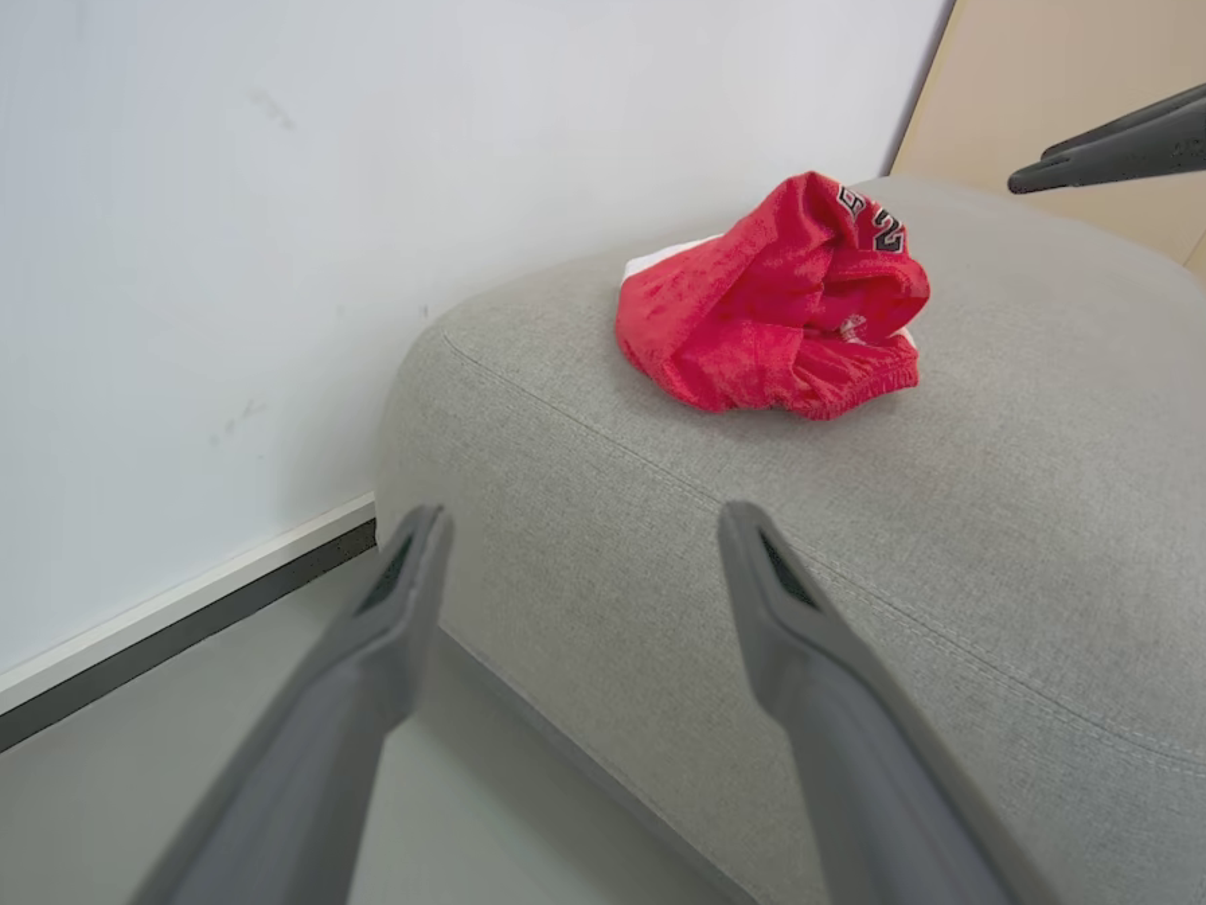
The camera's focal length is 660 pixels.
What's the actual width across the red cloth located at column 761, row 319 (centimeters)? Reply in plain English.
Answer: Somewhere near 15.5cm.
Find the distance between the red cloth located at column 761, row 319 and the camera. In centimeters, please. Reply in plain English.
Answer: That's 37.0cm.
